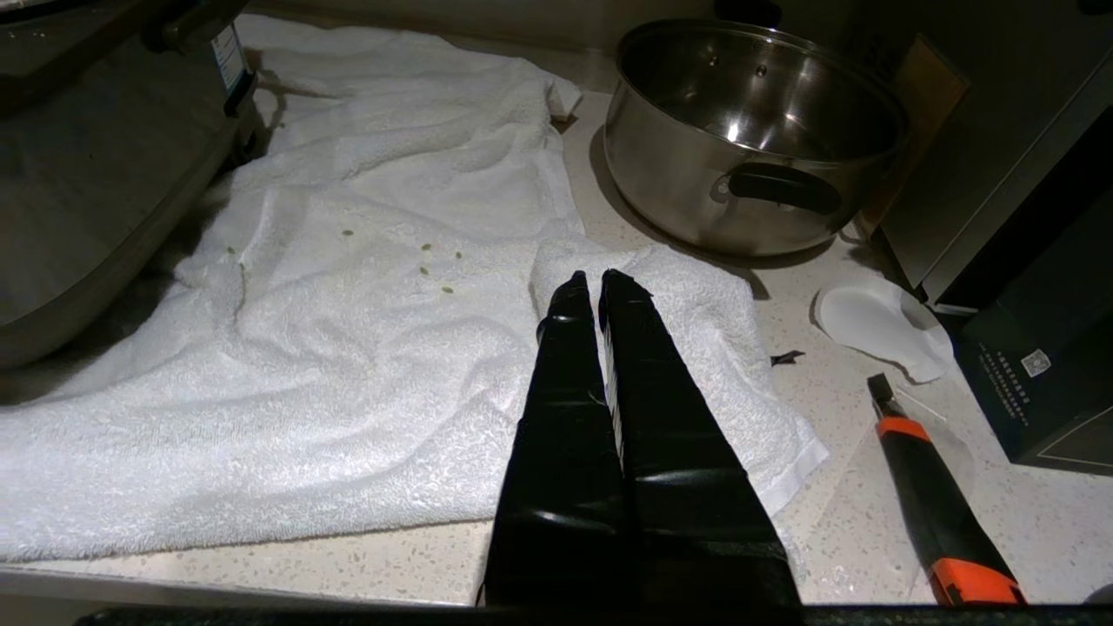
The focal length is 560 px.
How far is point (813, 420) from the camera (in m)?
0.387
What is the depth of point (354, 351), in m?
0.360
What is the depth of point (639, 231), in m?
0.496
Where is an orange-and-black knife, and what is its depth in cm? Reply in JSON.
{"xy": [971, 579], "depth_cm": 29.9}
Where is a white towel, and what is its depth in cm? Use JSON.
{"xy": [299, 411], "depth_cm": 32.8}
